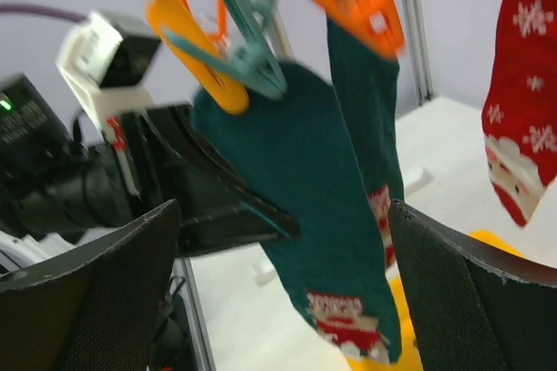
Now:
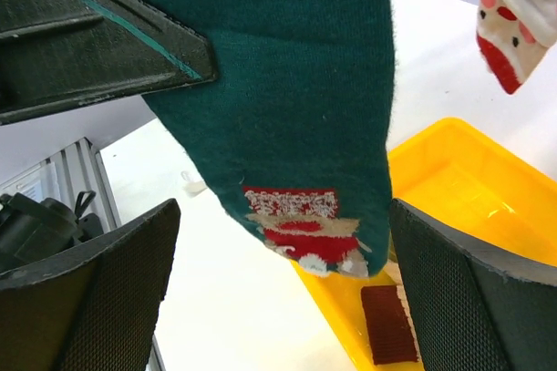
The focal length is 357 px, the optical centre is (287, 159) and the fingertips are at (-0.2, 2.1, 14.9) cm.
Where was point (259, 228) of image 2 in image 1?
[313, 319]
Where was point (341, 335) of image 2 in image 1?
out of view
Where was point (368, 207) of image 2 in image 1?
[382, 310]
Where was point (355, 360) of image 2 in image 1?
out of view
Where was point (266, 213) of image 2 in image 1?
[319, 309]
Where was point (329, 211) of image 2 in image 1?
[358, 310]
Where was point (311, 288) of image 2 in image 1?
out of view
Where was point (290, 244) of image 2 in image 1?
[334, 332]
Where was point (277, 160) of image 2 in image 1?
[326, 279]
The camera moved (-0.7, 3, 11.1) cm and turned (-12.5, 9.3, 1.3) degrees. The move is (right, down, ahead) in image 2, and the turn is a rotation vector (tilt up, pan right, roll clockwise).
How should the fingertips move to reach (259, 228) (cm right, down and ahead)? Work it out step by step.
Same point in image 1: (313, 319)
Lens distortion: too large to triangulate
Depth by eye ≈ 17.4 cm
Right of the camera = (x - centre x) × depth / focal length = (259 - 287) × 17.4 / 357 = -1.4 cm
Down from the camera = (y - centre y) × depth / focal length = (228 - 159) × 17.4 / 357 = 3.4 cm
Offset = (right, down, depth) - fingertips = (-1.4, 3.4, 17.4) - (-0.2, 2.1, 14.9) = (-1.2, 1.3, 2.5) cm
Would the fingertips close on that exact spot? no
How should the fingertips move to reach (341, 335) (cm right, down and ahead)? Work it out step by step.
Same point in image 1: out of view, so can't triangulate
Depth by eye ≈ 29.2 cm
Right of the camera = (x - centre x) × depth / focal length = (341 - 287) × 29.2 / 357 = 4.4 cm
Down from the camera = (y - centre y) × depth / focal length = (335 - 159) × 29.2 / 357 = 14.4 cm
Offset = (right, down, depth) - fingertips = (4.4, 14.4, 29.2) - (-0.2, 2.1, 14.9) = (4.6, 12.3, 14.3) cm
Would the fingertips close on that exact spot? no
